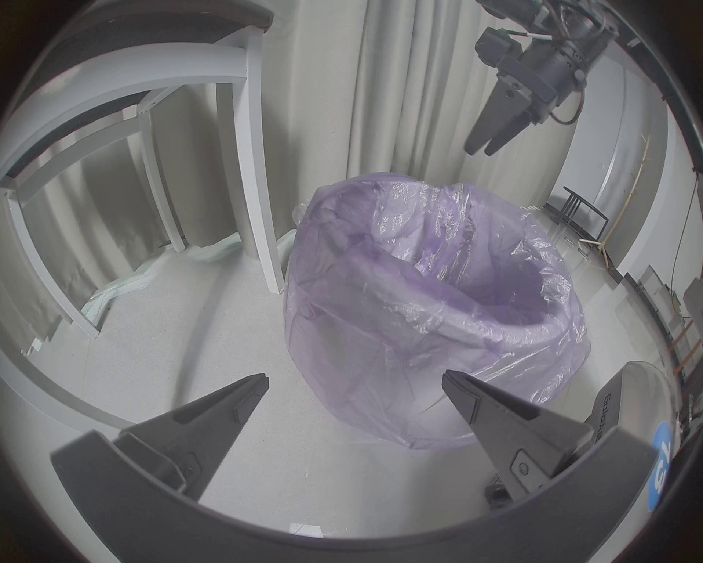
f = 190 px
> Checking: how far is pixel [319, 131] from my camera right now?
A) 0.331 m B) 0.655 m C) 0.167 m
A)
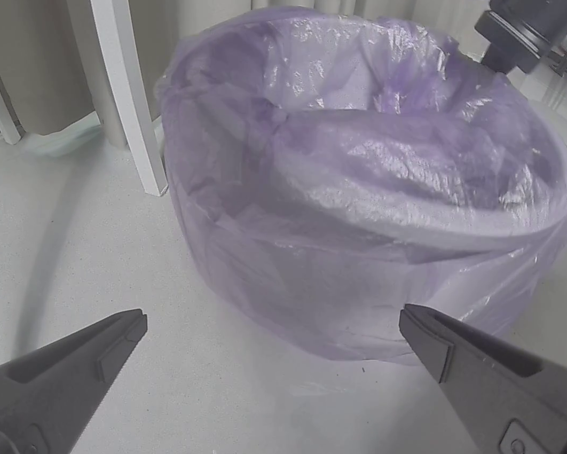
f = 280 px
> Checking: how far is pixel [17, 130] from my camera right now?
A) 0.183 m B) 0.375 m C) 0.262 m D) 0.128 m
B)
